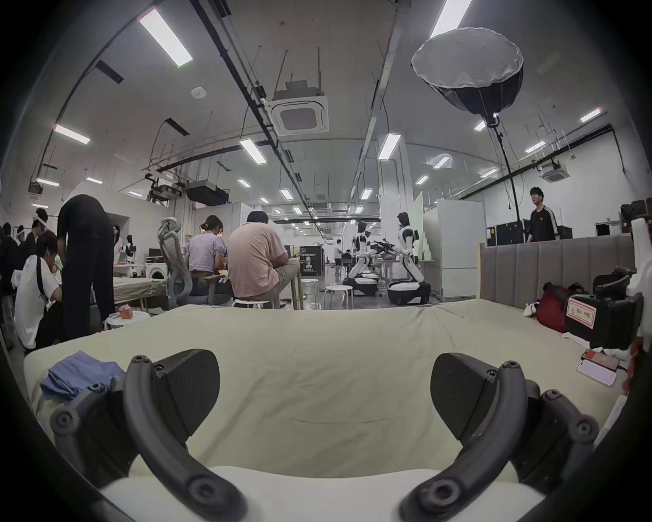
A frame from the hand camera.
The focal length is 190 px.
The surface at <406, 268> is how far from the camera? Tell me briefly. The surface at <406, 268> sits 2.997 metres from the camera.
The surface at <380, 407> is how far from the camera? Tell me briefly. The surface at <380, 407> sits 0.282 metres from the camera.
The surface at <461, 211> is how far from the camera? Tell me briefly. The surface at <461, 211> sits 2.738 metres from the camera.
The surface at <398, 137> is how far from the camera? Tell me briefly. The surface at <398, 137> sits 3.384 metres from the camera.
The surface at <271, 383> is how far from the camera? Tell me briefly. The surface at <271, 383> sits 0.362 metres from the camera.
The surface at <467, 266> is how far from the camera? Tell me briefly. The surface at <467, 266> sits 2.751 metres from the camera.
